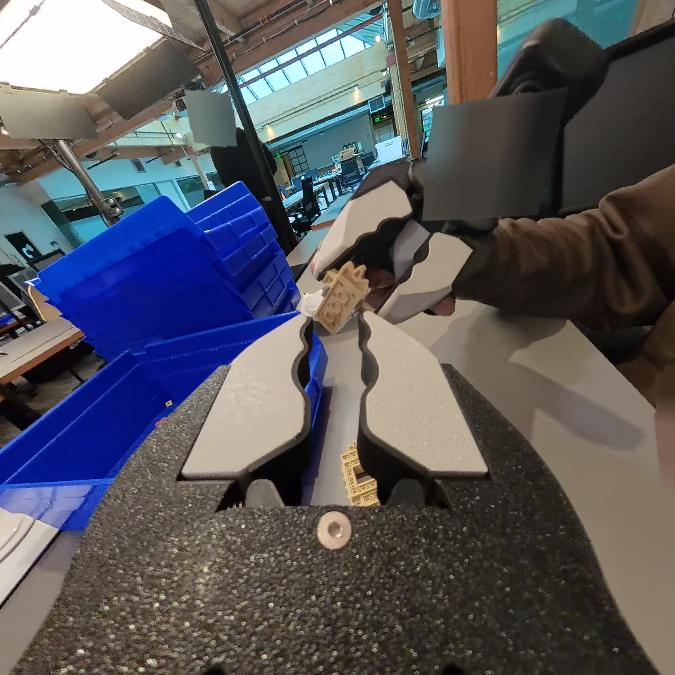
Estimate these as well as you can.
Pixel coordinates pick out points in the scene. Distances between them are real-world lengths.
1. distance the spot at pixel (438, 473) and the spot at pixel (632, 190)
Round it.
41 centimeters
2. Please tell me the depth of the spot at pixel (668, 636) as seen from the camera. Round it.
14 centimeters
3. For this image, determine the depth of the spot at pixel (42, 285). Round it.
40 centimeters
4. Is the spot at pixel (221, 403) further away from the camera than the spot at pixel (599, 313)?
no
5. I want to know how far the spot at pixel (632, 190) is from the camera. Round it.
30 centimeters
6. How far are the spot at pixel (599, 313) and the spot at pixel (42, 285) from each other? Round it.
73 centimeters
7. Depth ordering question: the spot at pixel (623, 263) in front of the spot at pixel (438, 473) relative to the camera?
no
